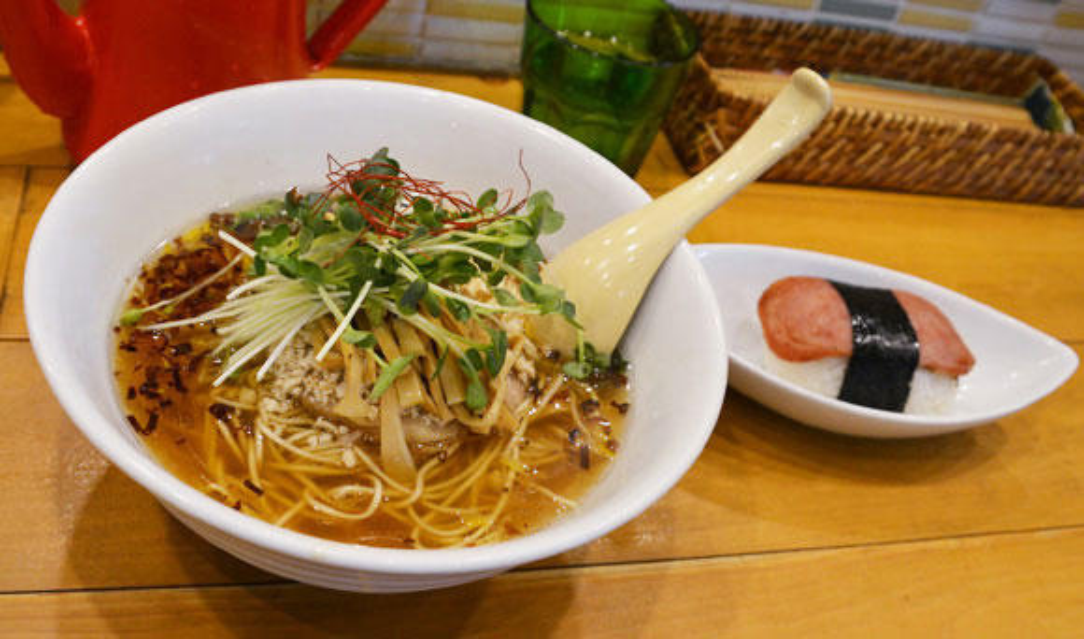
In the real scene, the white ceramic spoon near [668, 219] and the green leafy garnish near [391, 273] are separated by 8.8 cm, point to point.
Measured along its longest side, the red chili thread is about 5.9 cm.
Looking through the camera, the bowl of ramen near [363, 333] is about 28.1 cm away.
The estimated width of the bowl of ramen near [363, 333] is 20.1 cm.
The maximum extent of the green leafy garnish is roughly 12.5 cm.
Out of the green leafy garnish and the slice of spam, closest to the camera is the green leafy garnish.
